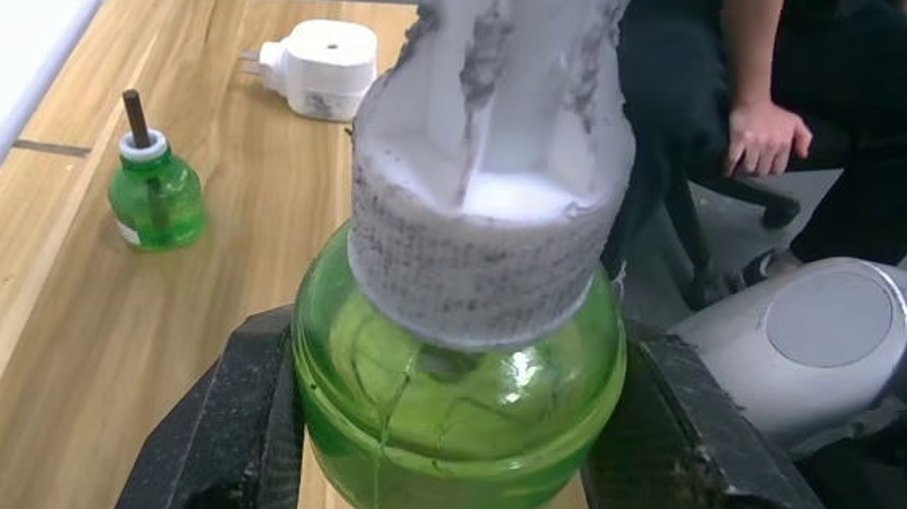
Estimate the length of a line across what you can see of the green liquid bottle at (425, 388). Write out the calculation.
True size ≈ 3.7 cm
Opposite edges: (296, 365), (606, 422)
Size in pixels = √((606 − 296)² + (422 − 365)²) = 315 px
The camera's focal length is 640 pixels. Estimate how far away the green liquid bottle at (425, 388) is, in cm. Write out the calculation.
Depth = focal length × true size ÷ size in pixels = 640 × 3.7 ÷ 315 = 7.5 cm
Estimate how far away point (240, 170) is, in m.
0.352
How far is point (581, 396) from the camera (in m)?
0.070
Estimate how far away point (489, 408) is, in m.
0.067
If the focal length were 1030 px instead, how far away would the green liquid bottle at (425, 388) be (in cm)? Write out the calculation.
Depth = focal length × true size ÷ size in pixels = 1030 × 3.7 ÷ 315 = 12.1 cm
